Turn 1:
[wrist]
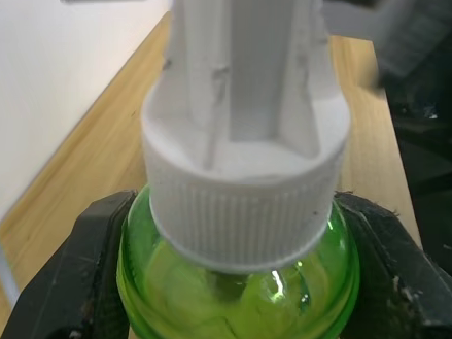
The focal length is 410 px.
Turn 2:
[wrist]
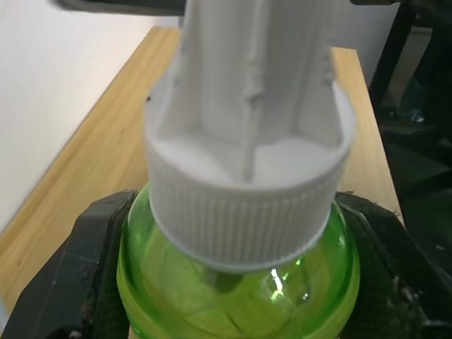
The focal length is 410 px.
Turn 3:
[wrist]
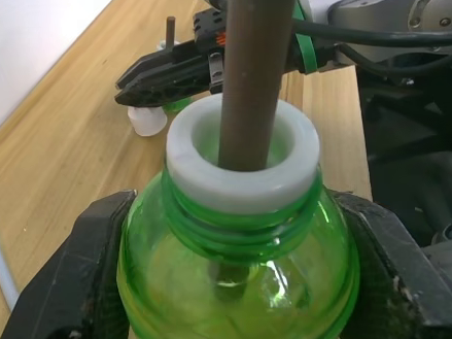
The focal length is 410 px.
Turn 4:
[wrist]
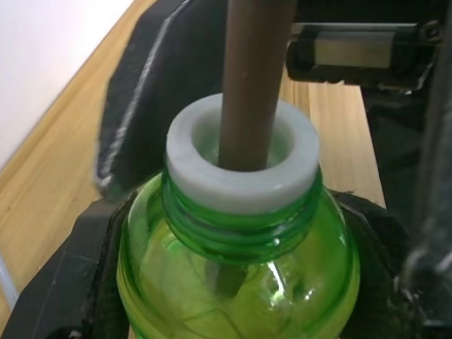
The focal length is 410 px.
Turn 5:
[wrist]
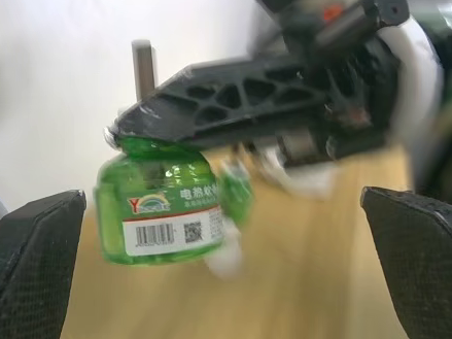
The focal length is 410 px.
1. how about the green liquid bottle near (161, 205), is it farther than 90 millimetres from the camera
Yep.
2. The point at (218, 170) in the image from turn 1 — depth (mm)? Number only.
55
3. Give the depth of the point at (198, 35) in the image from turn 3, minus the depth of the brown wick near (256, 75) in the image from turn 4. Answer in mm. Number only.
201
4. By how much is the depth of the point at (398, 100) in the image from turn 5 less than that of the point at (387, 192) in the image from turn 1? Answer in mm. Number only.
184
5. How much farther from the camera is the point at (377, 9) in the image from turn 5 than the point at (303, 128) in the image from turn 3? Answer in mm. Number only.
58
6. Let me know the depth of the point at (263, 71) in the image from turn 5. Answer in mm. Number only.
137
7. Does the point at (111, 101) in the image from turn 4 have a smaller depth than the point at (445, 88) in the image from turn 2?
Yep.
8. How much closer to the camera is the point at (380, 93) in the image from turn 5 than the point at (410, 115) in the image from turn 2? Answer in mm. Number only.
775
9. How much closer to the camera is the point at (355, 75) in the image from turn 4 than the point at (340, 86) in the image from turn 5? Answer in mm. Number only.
29
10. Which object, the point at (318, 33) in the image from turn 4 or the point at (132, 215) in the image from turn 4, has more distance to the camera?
point at (318, 33) in the image from turn 4
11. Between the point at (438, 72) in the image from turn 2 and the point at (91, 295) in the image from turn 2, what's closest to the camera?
point at (91, 295) in the image from turn 2
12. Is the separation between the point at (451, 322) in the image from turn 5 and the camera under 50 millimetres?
Nope.
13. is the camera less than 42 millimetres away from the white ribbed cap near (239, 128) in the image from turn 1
Nope.
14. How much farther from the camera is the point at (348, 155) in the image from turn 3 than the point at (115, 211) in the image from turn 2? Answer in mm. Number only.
252
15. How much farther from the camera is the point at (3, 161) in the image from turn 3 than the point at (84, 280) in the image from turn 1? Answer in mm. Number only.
220
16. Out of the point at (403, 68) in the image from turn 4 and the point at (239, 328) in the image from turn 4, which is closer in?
point at (239, 328) in the image from turn 4
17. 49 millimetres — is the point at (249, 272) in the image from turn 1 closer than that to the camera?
Nope.
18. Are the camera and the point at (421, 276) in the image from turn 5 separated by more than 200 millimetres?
Nope.
